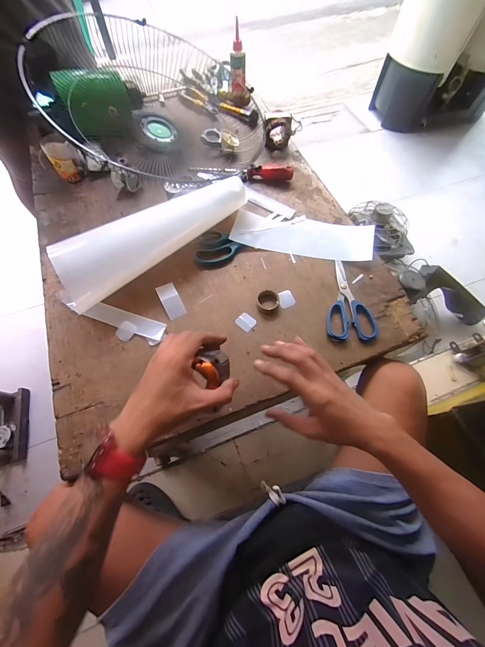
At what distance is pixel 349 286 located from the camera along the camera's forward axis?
0.519 m

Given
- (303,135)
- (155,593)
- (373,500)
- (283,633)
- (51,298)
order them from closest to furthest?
(283,633) → (155,593) → (373,500) → (51,298) → (303,135)

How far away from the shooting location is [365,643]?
0.255m

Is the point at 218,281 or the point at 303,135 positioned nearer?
the point at 218,281

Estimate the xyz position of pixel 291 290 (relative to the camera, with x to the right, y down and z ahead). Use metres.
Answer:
(0.095, -0.064, 0.521)

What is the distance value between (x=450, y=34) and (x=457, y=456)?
2.162m

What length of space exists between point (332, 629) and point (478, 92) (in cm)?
272.5

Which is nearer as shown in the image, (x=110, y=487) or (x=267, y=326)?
(x=110, y=487)

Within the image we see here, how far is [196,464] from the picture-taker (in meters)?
0.839

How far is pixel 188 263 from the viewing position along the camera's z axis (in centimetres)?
54.2

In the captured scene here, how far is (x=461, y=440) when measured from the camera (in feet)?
1.819

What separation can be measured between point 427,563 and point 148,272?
695 millimetres

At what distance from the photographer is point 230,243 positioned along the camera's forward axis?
1.797 ft

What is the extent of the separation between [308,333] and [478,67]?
2.320 m

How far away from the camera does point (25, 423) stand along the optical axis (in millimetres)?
1014

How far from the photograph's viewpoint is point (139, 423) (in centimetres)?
29.3

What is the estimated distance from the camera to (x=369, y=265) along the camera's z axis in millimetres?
540

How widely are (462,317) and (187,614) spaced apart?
4.449ft

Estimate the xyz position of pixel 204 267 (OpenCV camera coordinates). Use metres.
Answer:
(-0.077, -0.111, 0.538)

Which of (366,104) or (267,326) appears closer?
(267,326)

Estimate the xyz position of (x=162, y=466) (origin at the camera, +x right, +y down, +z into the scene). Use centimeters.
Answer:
(-24.7, 44.1, 83.5)

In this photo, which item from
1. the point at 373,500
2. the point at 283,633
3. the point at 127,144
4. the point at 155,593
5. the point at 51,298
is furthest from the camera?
the point at 127,144

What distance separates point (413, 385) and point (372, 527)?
9.20 inches
